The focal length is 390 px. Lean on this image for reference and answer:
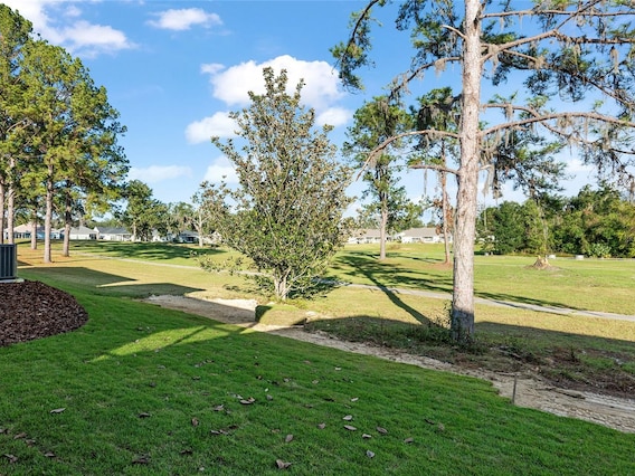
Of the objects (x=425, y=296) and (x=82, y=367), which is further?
(x=425, y=296)

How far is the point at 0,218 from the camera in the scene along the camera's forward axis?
98.8 ft

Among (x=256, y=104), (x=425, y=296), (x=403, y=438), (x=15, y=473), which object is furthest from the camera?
(x=425, y=296)

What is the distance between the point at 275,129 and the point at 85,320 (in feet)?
30.5

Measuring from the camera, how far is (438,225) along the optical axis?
1616 inches

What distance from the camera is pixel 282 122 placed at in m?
15.0

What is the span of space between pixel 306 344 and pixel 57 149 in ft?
85.2

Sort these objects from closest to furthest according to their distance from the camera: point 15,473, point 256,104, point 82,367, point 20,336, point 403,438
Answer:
point 15,473, point 403,438, point 82,367, point 20,336, point 256,104

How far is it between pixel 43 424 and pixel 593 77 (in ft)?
45.0

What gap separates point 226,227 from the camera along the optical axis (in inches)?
594

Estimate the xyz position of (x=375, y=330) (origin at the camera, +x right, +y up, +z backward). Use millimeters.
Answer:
(1795, -2886, -12312)

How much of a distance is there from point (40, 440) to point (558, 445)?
18.5 ft

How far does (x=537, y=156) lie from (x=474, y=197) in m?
2.78

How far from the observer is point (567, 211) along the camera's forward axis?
37.4 ft

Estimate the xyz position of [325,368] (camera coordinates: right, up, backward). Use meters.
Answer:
(0.16, -2.49, -7.49)

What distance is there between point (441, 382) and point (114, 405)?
17.4 feet

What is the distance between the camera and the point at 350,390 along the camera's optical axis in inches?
240

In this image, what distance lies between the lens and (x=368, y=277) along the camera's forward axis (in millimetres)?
30053

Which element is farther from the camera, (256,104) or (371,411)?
(256,104)

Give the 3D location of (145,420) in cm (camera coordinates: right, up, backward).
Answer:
(-193, -206, -436)

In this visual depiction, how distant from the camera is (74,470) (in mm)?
3371

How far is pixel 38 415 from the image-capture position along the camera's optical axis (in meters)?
4.33

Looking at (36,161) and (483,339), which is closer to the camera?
(483,339)
